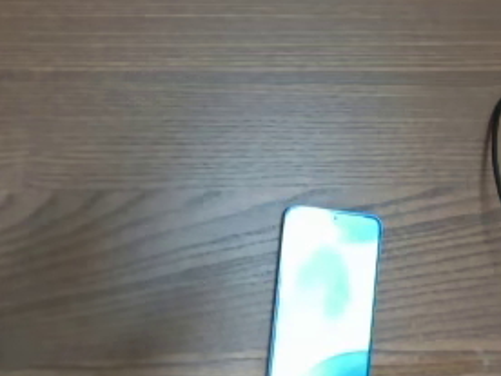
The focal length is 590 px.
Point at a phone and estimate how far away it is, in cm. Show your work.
Pixel: (331, 238)
Edges: (274, 313), (373, 322)
Span in pixels = sqrt((373 - 274)^2 + (322 - 313)^2) = 99 px
Real span: about 7.6 cm
Depth = focal length * real span / span in pixels = 590 * 7.6 / 99 = 45.3 cm
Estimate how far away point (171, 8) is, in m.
0.455
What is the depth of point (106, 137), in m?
0.436
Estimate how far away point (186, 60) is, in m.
0.452
